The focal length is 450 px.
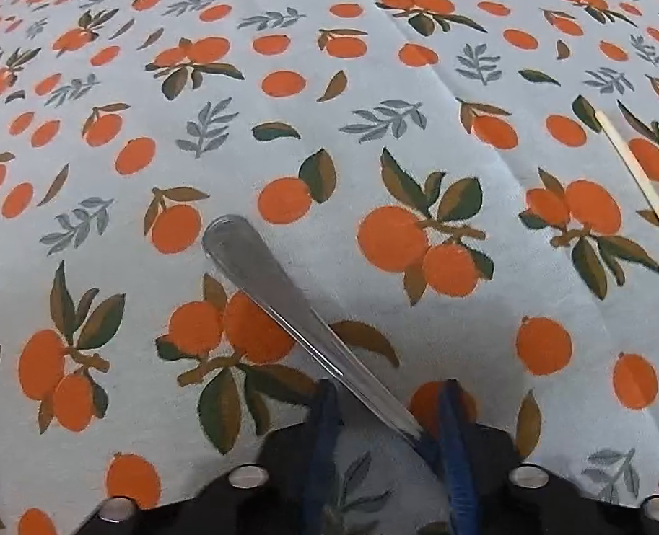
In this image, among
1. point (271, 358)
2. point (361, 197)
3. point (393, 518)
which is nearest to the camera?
point (393, 518)

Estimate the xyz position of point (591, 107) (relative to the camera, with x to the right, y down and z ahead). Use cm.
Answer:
(13.1, -8.4, 18.7)

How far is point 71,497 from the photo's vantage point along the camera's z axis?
0.118 meters

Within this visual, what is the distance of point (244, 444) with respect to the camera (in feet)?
0.411

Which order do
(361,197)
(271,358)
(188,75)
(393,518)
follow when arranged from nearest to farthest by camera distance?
1. (393,518)
2. (271,358)
3. (361,197)
4. (188,75)

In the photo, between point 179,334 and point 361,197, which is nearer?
point 179,334

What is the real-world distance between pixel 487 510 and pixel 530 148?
155mm

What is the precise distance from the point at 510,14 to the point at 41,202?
0.284 meters

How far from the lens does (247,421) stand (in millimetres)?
129

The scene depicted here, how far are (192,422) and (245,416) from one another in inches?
0.70

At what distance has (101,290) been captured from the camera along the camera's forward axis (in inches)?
6.04

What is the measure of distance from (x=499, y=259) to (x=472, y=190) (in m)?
0.031

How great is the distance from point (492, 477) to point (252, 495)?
0.046m

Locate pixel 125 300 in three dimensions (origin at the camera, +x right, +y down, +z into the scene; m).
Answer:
(-0.075, 0.011, 0.151)

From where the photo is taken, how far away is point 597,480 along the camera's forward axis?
0.359 feet

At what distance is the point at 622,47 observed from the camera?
0.217 m

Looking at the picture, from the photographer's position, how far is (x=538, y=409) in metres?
0.123

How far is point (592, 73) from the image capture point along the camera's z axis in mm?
201

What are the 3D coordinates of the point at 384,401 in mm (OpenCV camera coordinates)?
(16, 40, 128)

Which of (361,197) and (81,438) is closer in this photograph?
(81,438)

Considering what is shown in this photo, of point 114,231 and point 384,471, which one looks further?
point 114,231

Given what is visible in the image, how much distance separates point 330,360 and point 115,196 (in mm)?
117

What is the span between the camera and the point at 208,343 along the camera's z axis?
14.1cm
